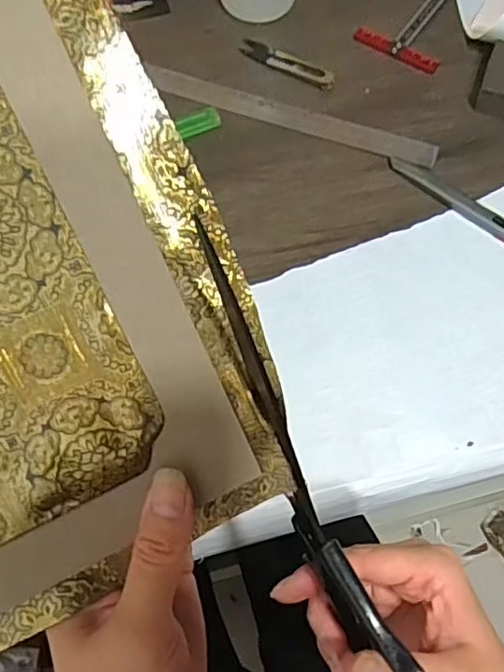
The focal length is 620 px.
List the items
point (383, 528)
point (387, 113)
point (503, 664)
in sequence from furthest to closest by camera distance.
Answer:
point (383, 528) > point (387, 113) > point (503, 664)

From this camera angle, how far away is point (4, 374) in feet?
0.74

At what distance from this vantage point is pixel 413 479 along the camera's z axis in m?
0.44

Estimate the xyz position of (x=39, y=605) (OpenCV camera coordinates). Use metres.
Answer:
(-0.082, 0.105, 0.235)

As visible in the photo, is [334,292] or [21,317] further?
[334,292]

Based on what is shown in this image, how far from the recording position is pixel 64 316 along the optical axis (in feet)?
0.74

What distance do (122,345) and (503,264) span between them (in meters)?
0.39

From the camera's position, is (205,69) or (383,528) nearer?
(205,69)

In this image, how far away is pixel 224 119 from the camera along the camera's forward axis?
593 millimetres

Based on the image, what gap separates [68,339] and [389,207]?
0.38 m

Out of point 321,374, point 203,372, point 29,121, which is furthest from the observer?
point 321,374

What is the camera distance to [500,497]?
1.13 m

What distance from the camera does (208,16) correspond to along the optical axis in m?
0.66

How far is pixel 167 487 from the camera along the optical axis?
0.772 ft

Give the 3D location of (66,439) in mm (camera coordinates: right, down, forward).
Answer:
(-68, 39, 230)

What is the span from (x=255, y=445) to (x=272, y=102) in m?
0.44

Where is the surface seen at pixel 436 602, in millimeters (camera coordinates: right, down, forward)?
(90, 130, 290)

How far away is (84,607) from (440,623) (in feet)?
0.55

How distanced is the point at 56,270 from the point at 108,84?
6.5 centimetres

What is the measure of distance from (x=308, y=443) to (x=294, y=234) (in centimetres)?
18.7

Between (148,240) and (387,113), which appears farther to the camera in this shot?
(387,113)

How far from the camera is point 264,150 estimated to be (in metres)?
0.58

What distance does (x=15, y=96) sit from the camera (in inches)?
8.47
